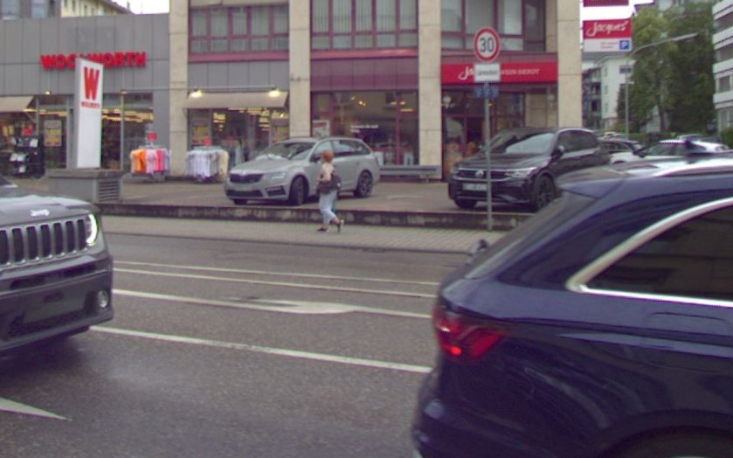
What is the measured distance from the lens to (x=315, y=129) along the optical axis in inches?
1142

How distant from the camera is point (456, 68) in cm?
2808

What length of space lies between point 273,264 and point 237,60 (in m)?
18.3

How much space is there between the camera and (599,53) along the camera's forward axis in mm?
27944

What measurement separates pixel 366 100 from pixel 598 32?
8.08m

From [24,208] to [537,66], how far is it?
24.2 metres

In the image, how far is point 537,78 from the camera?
27806 millimetres

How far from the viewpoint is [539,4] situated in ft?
112

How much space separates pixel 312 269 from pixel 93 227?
5978mm

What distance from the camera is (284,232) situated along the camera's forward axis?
1690cm

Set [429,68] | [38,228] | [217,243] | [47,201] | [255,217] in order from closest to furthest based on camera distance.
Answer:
[38,228]
[47,201]
[217,243]
[255,217]
[429,68]

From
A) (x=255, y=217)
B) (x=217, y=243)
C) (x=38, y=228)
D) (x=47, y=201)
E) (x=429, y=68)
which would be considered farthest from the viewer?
(x=429, y=68)

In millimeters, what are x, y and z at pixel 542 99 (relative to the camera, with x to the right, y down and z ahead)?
(6130, -4479, 31564)

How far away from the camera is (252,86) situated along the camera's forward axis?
94.6 feet

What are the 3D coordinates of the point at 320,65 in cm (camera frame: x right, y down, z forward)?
(-153, -524, 2858)

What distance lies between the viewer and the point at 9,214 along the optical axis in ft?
16.5

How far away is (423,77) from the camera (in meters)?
28.2

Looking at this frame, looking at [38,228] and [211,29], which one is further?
[211,29]

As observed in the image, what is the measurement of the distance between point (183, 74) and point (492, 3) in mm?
10747

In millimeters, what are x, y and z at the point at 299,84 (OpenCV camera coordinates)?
(-2250, -4633, 28640)

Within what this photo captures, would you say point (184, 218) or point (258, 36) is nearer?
point (184, 218)

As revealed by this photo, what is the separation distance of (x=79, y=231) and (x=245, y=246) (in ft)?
32.3
